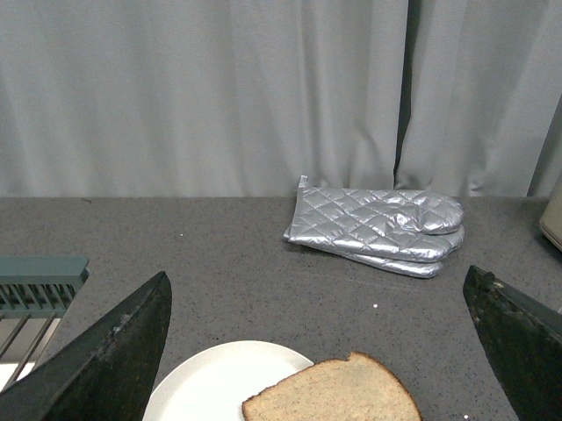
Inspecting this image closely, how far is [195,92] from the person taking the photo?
0.542 metres

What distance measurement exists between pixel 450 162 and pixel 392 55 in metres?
0.235

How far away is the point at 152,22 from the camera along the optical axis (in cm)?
48.9

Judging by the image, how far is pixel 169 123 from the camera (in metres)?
0.570

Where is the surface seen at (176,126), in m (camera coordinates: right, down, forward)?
(-0.170, -0.146, 0.573)

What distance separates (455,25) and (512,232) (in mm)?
335

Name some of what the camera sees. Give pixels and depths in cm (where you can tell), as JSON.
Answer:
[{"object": "bread", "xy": [338, 395], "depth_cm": 31.0}, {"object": "green-grey rack", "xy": [35, 285]}]

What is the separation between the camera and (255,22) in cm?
49.1

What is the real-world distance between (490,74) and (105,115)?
2.019 ft

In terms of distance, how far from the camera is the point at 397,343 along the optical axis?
0.390m

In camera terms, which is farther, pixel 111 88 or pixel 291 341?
pixel 111 88

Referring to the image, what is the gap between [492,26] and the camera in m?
0.509

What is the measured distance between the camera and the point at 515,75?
0.541 m

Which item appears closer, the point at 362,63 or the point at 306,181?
the point at 362,63

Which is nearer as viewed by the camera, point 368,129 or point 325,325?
point 325,325

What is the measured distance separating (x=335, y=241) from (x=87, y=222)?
40.1cm

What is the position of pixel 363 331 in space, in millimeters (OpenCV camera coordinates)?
(95, 133, 403)

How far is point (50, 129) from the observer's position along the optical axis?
22.41 inches
